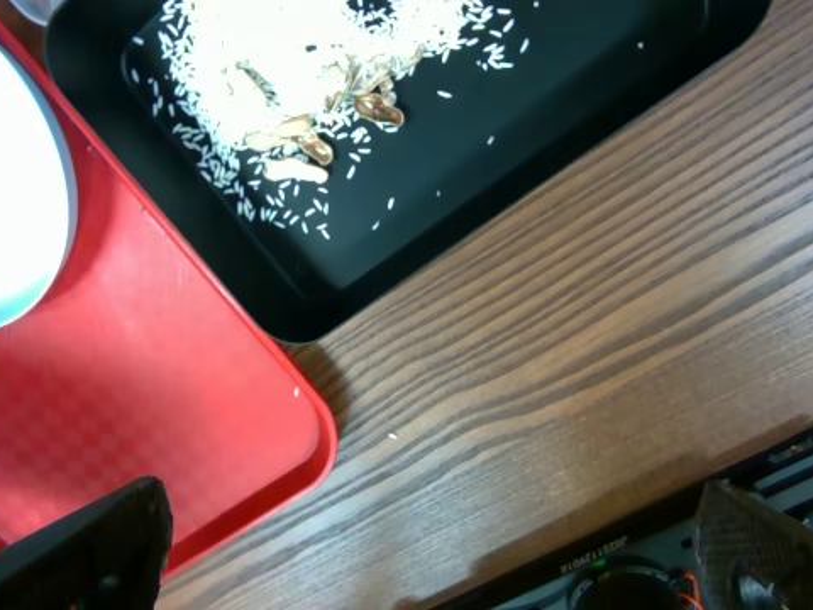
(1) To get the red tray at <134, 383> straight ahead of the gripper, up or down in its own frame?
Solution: down
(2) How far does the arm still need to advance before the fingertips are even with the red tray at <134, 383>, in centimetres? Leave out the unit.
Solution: 21.8
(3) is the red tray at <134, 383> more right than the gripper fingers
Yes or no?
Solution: no
